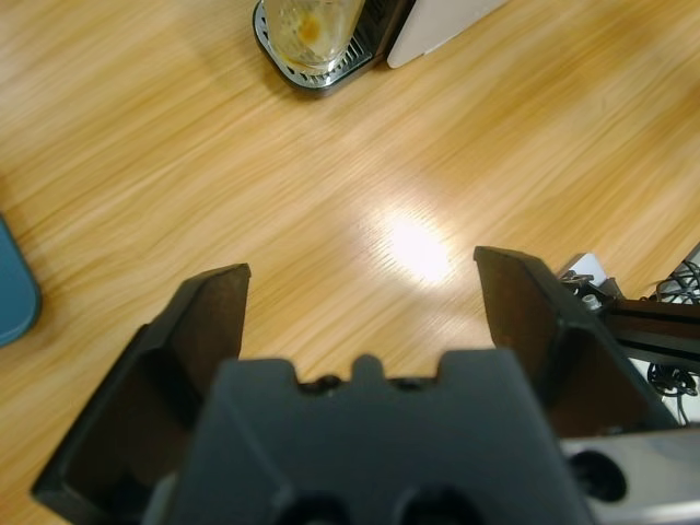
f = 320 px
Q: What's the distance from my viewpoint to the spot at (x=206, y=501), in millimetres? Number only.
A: 41
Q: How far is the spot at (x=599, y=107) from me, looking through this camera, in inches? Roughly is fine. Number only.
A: 14
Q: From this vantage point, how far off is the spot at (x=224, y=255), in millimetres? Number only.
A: 275
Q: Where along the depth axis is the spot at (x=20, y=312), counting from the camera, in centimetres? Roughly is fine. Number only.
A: 24
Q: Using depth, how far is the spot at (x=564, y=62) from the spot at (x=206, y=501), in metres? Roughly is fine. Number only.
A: 0.48
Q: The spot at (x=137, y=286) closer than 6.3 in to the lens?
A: No.
